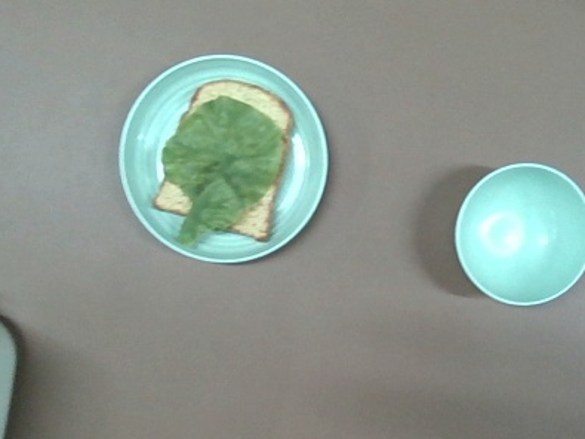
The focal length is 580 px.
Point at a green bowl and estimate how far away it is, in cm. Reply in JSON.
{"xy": [525, 236], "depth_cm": 59.0}
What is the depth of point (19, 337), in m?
0.581
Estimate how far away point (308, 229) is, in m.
0.589
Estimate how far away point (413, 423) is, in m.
0.606
